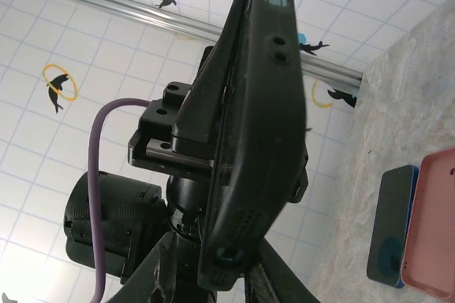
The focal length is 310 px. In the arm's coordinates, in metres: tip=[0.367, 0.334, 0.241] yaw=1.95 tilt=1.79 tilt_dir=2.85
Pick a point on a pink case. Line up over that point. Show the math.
Pink case: pixel (427, 270)
Where the gripper would land: right of the image
Offset right in the image: about 0.029 m (as if seen from straight overhead; perspective puts the point's pixel left of the landing spot)
Offset up in the image: about 0.236 m
Image right, in the arm's axes = (cos(yaw), sin(yaw)) = (cos(1.95), sin(1.95)) = (-0.370, 0.929)
Image up, in the arm's axes = (-sin(yaw), cos(yaw)) = (-0.929, -0.370)
Move = offset right * image right + offset up * image up = 0.029 * (-0.370, 0.929) + 0.236 * (-0.929, -0.370) = (-0.230, -0.060) m
New position = tip + move = (0.367, 0.334) + (-0.230, -0.060) = (0.137, 0.274) m
Distance to move = sqrt((-0.230)^2 + (-0.060)^2) = 0.238 m
Lined up to begin with (within 0.02 m)? 0.238 >= 0.02, so no
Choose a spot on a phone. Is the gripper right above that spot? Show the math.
Phone: pixel (396, 195)
Where the gripper would land: right of the image
Offset right in the image: about 0.108 m (as if seen from straight overhead; perspective puts the point's pixel left of the landing spot)
Offset up in the image: about 0.300 m
Image right, in the arm's axes = (cos(yaw), sin(yaw)) = (cos(1.95), sin(1.95)) = (-0.370, 0.929)
Image up, in the arm's axes = (-sin(yaw), cos(yaw)) = (-0.929, -0.370)
Move = offset right * image right + offset up * image up = 0.108 * (-0.370, 0.929) + 0.300 * (-0.929, -0.370) = (-0.319, -0.011) m
New position = tip + move = (0.367, 0.334) + (-0.319, -0.011) = (0.048, 0.323) m
Distance to move = sqrt((-0.319)^2 + (-0.011)^2) = 0.319 m
Lined up (within 0.02 m)? 0.319 >= 0.02, so no
